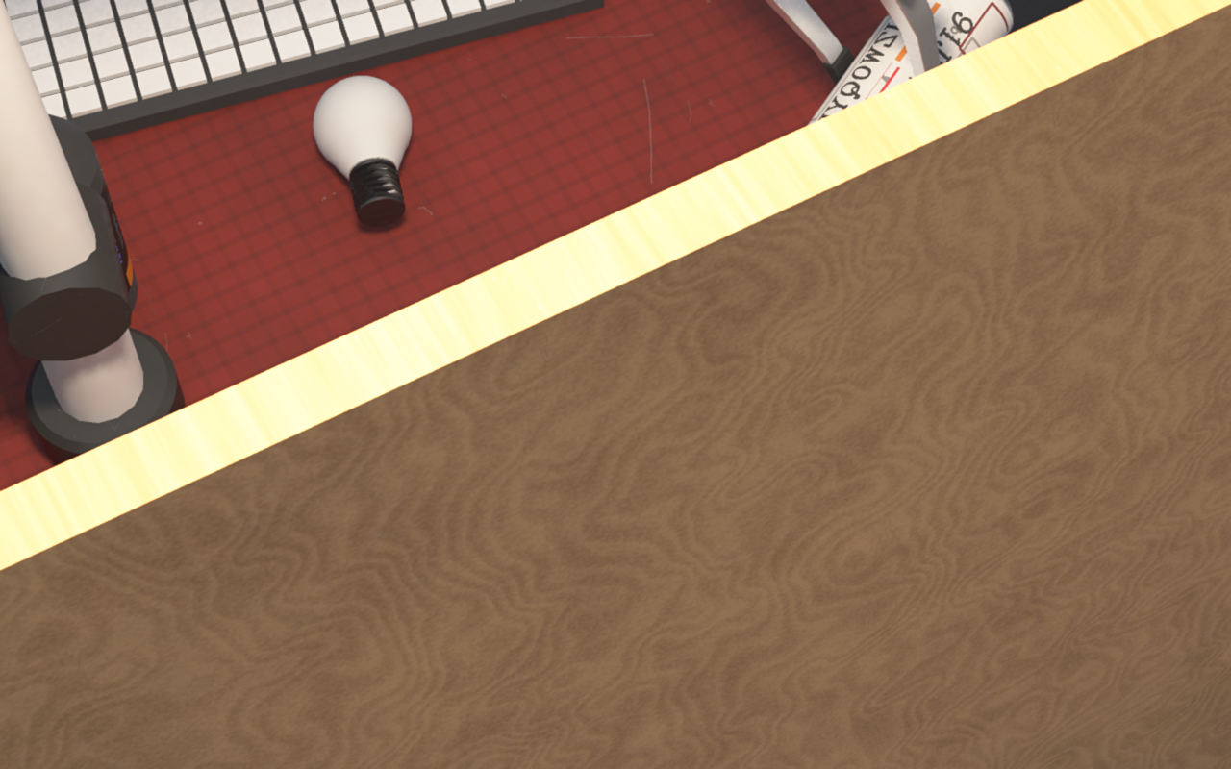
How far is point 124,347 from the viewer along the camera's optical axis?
1259 millimetres

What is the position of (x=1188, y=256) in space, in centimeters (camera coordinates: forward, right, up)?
(83.1, 17.8, 4.0)

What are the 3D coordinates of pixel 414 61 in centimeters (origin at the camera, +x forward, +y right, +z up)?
(144.2, -10.8, 17.5)

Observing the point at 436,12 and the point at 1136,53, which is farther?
the point at 436,12

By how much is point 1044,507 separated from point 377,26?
2.035 feet

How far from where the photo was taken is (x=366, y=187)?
4.444 feet

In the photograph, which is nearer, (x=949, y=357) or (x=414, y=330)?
(x=414, y=330)

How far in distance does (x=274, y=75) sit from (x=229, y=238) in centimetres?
9.8

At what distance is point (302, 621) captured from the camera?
73.2 cm

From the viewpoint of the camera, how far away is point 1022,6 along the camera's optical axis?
2.657 metres

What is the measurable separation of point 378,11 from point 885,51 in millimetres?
308

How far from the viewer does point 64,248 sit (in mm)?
1170

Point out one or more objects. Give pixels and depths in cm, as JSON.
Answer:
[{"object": "bulb", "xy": [366, 143], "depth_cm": 136.2}]

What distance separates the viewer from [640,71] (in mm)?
1434

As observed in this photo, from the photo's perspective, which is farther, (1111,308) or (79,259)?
(79,259)

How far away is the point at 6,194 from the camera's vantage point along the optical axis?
3.688ft

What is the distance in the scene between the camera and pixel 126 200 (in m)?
1.399

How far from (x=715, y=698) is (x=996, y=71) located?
297 millimetres
